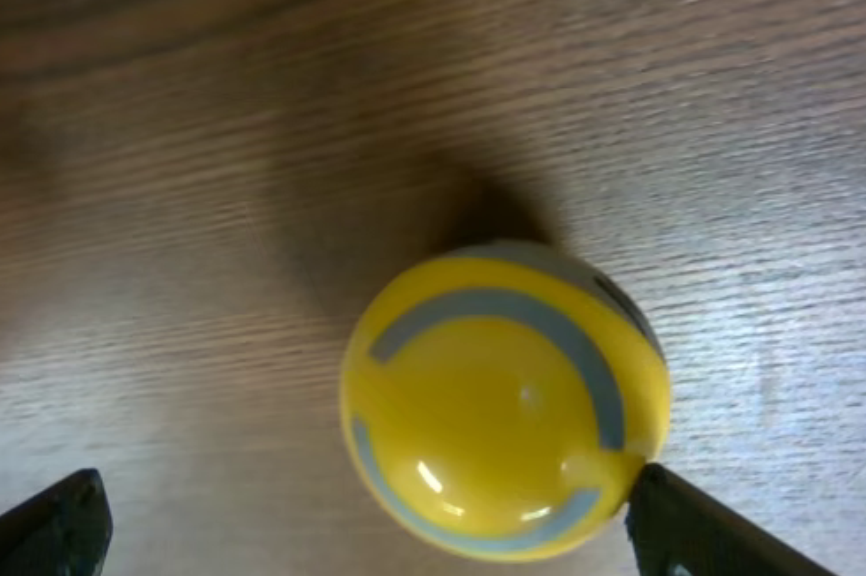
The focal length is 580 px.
Input: For alignment with the yellow-and-grey toy at pixel (506, 389), is a rightward move of the end effector required?
[1] No [2] Yes
Output: 2
Input: Based on the wrist camera, what up or down move of the end effector aligns it with the yellow-and-grey toy at pixel (506, 389)?
[1] 21 mm up [2] 21 mm down
Output: 1
